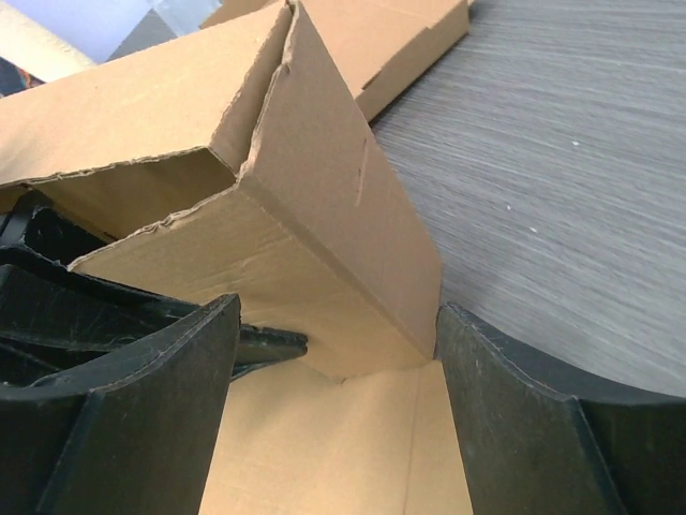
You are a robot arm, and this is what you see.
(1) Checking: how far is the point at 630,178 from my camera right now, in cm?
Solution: 23.5 cm
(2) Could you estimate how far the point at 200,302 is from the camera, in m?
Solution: 0.163 m
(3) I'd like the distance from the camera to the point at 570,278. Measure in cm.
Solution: 22.6 cm
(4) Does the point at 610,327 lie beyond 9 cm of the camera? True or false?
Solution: True
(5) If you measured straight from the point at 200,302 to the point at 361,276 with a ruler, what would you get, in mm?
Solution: 64 mm
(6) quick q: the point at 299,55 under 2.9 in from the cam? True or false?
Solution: False
